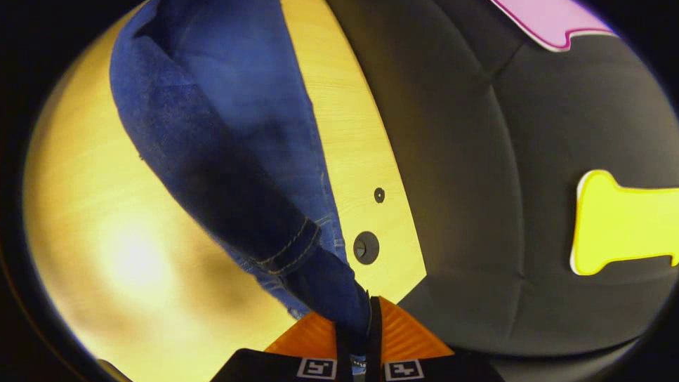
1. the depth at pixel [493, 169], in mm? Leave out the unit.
251
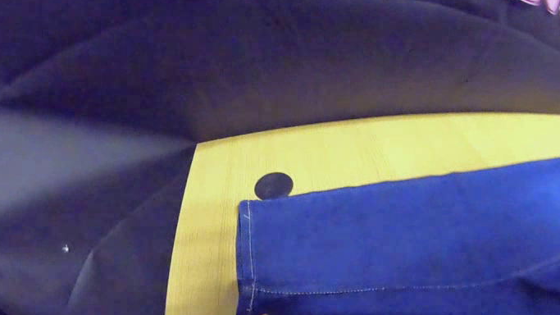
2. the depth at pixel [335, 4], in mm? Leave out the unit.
227
